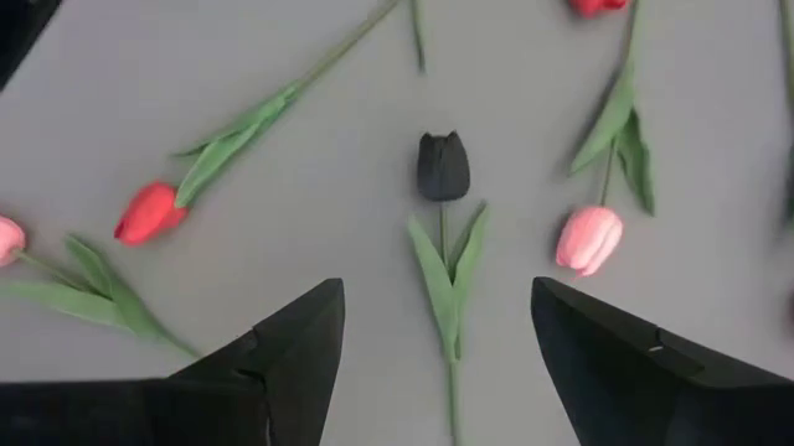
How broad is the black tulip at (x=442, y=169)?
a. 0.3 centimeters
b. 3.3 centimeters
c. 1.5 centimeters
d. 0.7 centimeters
b
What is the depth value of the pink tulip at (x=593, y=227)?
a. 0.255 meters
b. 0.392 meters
a
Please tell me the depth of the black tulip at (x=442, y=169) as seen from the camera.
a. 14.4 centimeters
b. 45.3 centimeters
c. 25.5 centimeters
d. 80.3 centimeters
c
